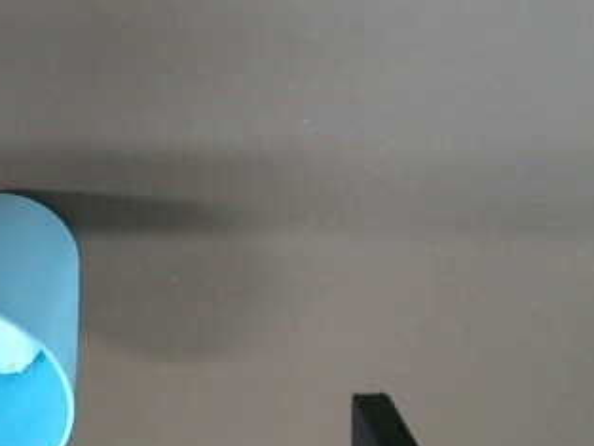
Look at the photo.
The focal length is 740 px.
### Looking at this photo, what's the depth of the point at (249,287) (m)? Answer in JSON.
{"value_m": 0.293}

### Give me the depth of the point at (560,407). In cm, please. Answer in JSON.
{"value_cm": 34.1}

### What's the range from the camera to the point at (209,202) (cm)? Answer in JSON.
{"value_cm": 27.2}

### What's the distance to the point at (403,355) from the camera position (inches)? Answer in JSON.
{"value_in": 12.5}

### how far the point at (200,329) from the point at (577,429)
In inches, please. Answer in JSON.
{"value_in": 6.8}

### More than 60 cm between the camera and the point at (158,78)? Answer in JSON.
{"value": false}

